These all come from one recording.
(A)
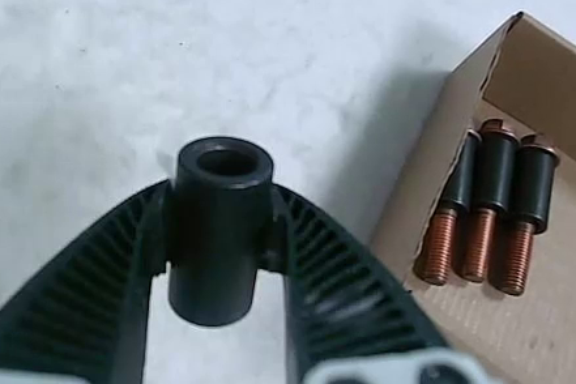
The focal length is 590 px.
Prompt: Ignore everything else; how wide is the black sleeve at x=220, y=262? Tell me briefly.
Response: From the image, the width of the black sleeve at x=220, y=262 is estimated at 2.7 cm.

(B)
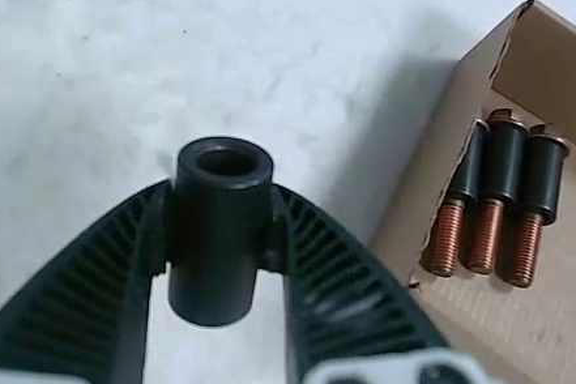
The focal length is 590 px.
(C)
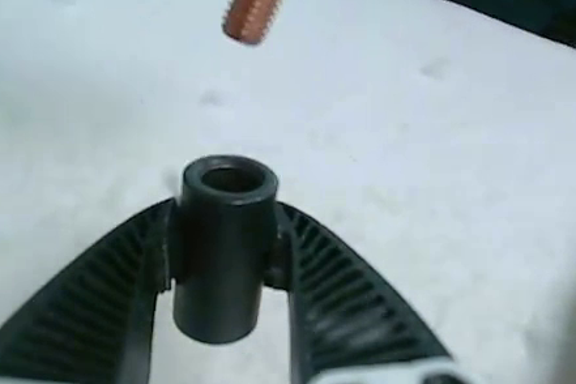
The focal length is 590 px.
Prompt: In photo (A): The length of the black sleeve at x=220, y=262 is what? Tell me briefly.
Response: Measured along its longest side, the black sleeve at x=220, y=262 is about 4.3 cm.

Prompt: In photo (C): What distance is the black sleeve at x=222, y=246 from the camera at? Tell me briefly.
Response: The camera is separated from the black sleeve at x=222, y=246 by 11.9 cm.

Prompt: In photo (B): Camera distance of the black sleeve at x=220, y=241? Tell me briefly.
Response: The camera sees the black sleeve at x=220, y=241 at a depth of 12.3 cm.

